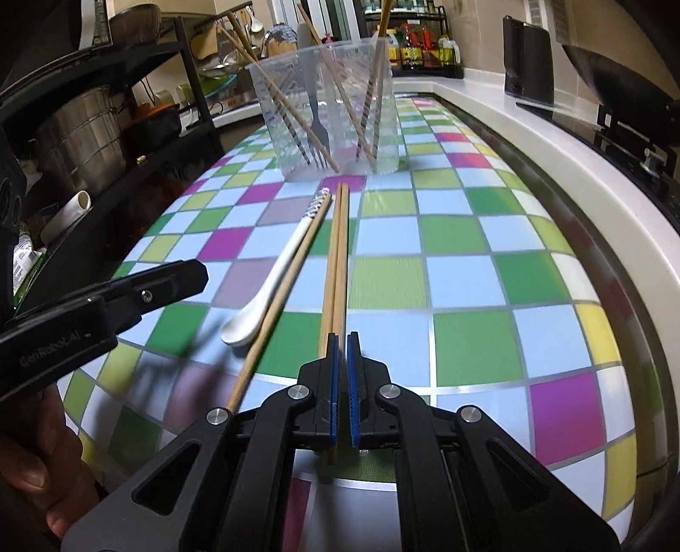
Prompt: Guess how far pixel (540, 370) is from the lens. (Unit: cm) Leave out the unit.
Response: 10.0

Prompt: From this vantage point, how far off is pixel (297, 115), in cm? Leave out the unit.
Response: 23.8

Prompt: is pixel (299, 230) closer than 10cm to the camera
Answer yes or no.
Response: No

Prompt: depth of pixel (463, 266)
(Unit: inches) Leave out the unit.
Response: 6.3

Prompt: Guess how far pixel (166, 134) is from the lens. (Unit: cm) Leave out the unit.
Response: 63.3

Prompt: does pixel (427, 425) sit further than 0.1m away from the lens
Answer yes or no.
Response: No

